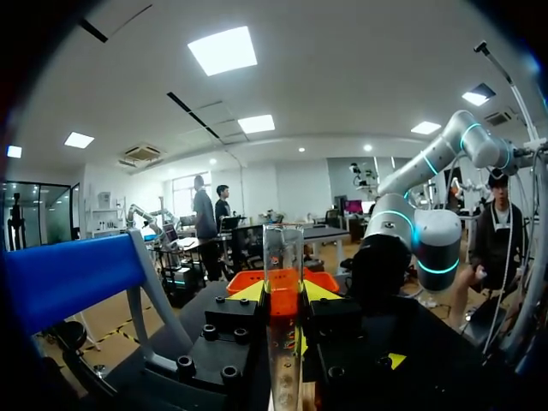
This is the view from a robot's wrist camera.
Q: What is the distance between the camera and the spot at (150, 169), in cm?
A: Estimated at 370.6 centimeters.
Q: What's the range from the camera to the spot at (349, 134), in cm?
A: Somewhere near 364.4 centimeters.
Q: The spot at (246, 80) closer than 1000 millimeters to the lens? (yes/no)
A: no
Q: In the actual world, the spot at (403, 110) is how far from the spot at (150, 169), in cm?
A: approx 584.0 centimeters
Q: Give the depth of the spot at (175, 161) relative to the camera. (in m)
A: 3.752 meters from the camera.
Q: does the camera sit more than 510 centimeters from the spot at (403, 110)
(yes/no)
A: no
